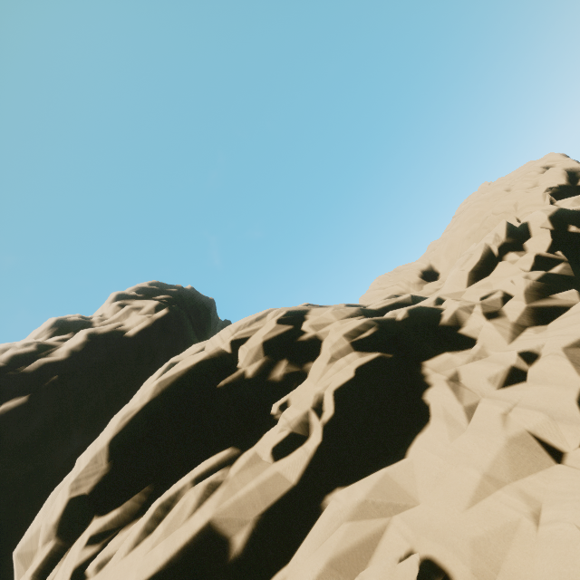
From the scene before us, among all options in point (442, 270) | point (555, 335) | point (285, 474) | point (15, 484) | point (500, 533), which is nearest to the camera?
point (500, 533)

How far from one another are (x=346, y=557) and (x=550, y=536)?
4.13 meters

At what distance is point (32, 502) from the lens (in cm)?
1973

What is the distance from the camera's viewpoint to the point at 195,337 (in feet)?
118

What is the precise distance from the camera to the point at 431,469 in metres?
7.94

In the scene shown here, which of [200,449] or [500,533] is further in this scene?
[200,449]

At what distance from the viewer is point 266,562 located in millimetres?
7465

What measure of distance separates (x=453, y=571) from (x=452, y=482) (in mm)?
2065

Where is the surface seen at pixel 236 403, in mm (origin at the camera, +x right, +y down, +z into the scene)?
(-2218, 4758, 12133)

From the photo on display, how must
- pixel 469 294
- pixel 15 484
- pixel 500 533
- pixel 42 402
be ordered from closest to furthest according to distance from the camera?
pixel 500 533
pixel 469 294
pixel 15 484
pixel 42 402

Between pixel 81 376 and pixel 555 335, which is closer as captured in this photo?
pixel 555 335

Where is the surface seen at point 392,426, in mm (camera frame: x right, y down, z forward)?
(3505, 4648, 9883)

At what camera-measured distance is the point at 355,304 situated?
17.1 metres

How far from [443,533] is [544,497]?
233 cm

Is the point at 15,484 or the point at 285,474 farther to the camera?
the point at 15,484

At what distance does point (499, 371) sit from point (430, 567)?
6.20m

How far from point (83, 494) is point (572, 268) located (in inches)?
855

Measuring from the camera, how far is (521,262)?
14188mm

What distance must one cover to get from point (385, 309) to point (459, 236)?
1601 cm

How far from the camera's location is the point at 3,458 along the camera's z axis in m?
20.3

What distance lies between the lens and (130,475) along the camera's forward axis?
33.6 ft

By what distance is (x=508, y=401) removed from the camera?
8.57 metres

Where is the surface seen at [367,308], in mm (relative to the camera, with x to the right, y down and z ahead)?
(4064, 974, 15211)
